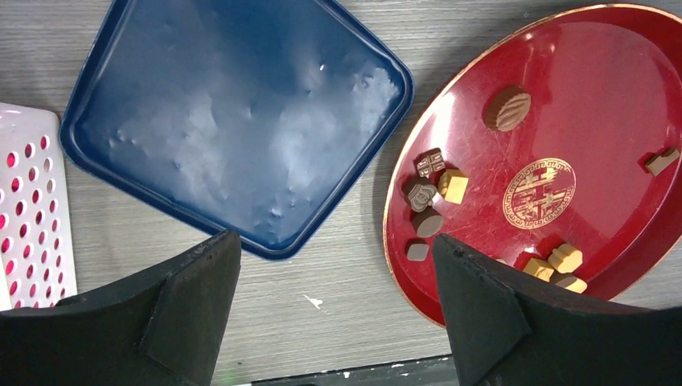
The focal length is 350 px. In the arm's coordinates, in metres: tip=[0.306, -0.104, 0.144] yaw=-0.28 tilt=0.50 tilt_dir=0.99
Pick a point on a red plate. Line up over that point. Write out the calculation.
Red plate: pixel (593, 59)
Where the gripper would land: (309, 153)
Error right in the picture ≈ 0.220 m
Error up in the picture ≈ 0.068 m
Picture right, in the arm's axes = (cos(yaw), sin(yaw)) = (cos(-0.28), sin(-0.28)) = (0.961, -0.276)
Picture up, in the arm's axes = (-sin(yaw), cos(yaw)) = (0.276, 0.961)
Move = error right × picture right + error up × picture up = 0.220 × (0.961, -0.276) + 0.068 × (0.276, 0.961) = (0.230, 0.005) m
New position = tip + move = (0.306, -0.104) + (0.230, 0.005) = (0.536, -0.099) m
Length of the move = √(0.230² + 0.005²) = 0.230 m
Lined up before the move (within 0.02 m)? 0.230 ≥ 0.02, so no
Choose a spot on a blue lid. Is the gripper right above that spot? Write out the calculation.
Blue lid: pixel (242, 96)
Where the gripper would land: (309, 153)
Error right in the picture ≈ -0.046 m
Error up in the picture ≈ 0.044 m
Picture right, in the arm's axes = (cos(yaw), sin(yaw)) = (cos(-0.28), sin(-0.28)) = (0.961, -0.276)
Picture up, in the arm's axes = (-sin(yaw), cos(yaw)) = (0.276, 0.961)
Move = error right × picture right + error up × picture up = -0.046 × (0.961, -0.276) + 0.044 × (0.276, 0.961) = (-0.032, 0.055) m
New position = tip + move = (0.306, -0.104) + (-0.032, 0.055) = (0.274, -0.049) m
Length of the move = √((-0.032)² + 0.055²) = 0.064 m
Lined up (within 0.02 m)? 0.064 ≥ 0.02, so no
